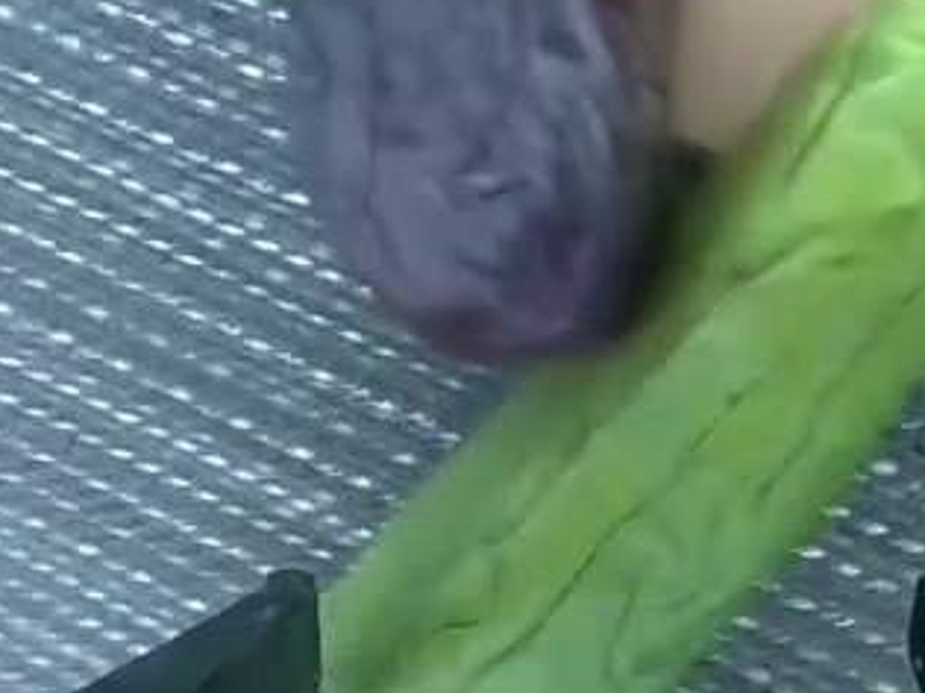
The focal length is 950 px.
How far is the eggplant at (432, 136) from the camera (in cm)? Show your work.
Actual size ≈ 3.5 cm
Edges: (298, 136), (665, 136)
Size in the image = 665 - 298 = 367 px
Depth = focal length · actual size / size in the image = 950 · 3.5 / 367 = 9.1 cm
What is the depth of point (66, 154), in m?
0.14
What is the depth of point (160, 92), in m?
0.13
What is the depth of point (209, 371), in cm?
14.3
